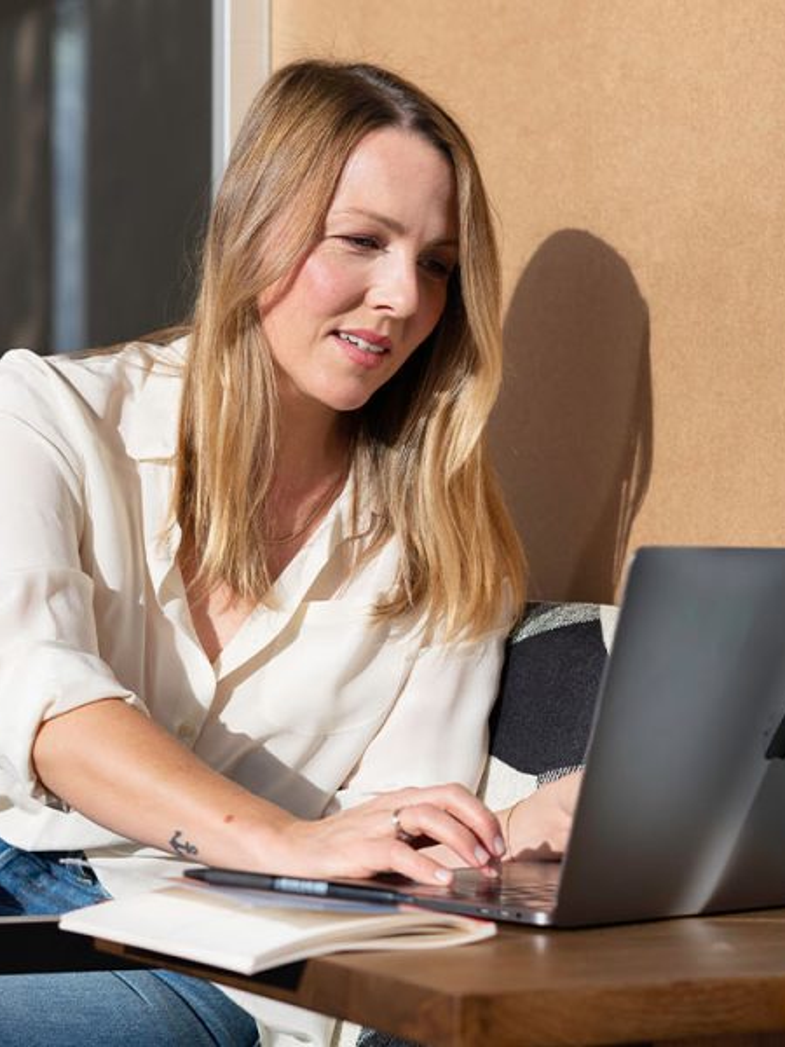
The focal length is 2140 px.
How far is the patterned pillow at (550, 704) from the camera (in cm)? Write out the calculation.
Edges: (559, 602), (517, 802)
Real size ~ 17.6 cm
Size in the image = sqrt((559 - 517)**2 + (802 - 602)**2) = 204 px
Distance from the camera = focal length * real size / size in the image = 2140 * 17.6 / 204 = 184.6 cm
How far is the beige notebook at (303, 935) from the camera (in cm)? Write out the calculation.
Edges: (58, 921), (497, 930)
Real size ~ 23.3 cm
Size in the image = sqrt((497 - 58)**2 + (930 - 921)**2) = 439 px
Distance from the camera = focal length * real size / size in the image = 2140 * 23.3 / 439 = 113.6 cm
